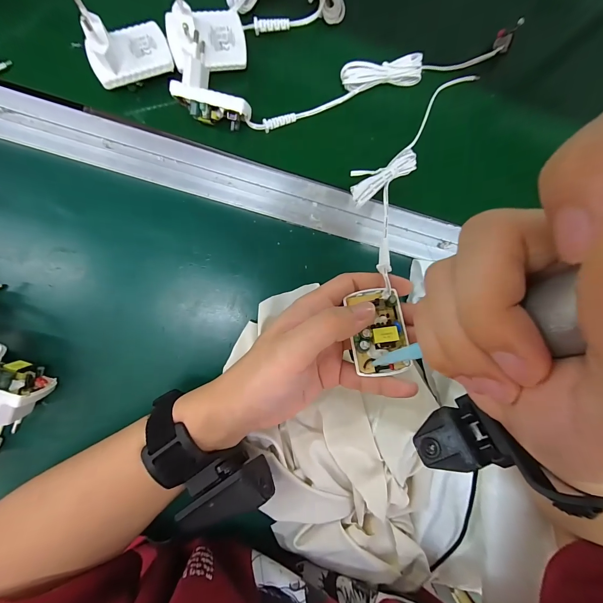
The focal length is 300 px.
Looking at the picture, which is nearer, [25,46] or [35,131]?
[35,131]

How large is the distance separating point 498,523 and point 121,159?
0.446 m

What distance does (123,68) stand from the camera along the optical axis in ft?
0.777

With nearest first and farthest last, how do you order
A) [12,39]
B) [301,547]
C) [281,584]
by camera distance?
[281,584], [301,547], [12,39]

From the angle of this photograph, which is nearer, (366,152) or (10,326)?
(10,326)

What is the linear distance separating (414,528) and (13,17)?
0.595m

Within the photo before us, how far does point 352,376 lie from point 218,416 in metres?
0.094

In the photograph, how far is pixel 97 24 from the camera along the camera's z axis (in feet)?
0.706

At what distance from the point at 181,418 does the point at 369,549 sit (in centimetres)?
18.8

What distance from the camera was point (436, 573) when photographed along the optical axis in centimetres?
28.9

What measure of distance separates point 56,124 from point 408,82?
1.034 feet

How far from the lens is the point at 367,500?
0.711 feet

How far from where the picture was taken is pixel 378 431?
23.0 centimetres

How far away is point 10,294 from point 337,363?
0.899 feet

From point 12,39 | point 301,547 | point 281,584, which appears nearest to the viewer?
point 281,584

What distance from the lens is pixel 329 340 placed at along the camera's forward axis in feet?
0.566

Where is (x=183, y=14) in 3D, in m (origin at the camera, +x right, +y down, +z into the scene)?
(-0.087, -0.212, 0.224)

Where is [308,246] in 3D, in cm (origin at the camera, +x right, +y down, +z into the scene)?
(0.6, -5.0, 27.6)

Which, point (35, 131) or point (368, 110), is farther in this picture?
point (368, 110)

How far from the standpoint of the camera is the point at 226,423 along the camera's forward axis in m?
0.192

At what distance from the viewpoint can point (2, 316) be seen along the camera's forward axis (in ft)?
0.816

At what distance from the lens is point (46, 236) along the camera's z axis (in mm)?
252

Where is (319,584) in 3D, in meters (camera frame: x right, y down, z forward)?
(0.014, 0.225, 0.241)
